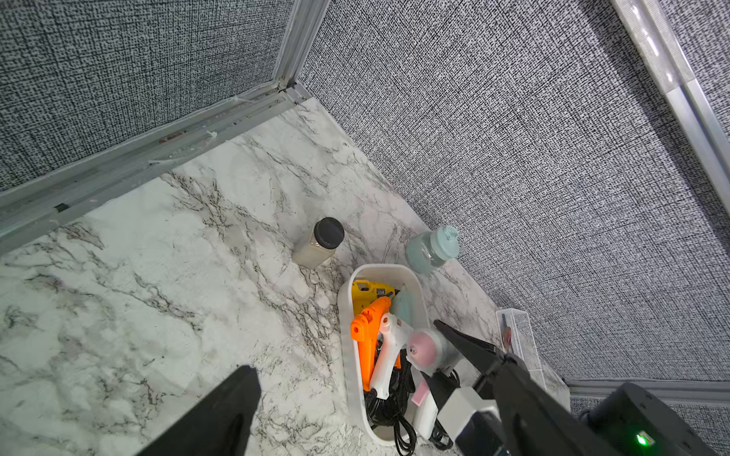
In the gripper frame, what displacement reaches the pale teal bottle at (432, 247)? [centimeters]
right: 12.2 centimeters; down: 17.6 centimeters; forward: 39.4 centimeters
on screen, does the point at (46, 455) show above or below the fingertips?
below
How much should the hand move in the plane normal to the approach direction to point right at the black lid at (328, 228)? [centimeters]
left: 6.4 centimeters; down: 7.3 centimeters
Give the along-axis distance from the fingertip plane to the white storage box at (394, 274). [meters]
around 0.338 meters
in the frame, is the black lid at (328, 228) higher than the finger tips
yes
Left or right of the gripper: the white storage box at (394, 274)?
right
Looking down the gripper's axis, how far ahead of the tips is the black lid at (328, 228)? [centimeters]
around 26.7 centimeters
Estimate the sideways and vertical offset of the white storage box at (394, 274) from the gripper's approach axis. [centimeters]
right: 4.0 centimeters; down: 19.8 centimeters
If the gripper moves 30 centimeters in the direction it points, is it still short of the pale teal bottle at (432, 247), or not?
yes
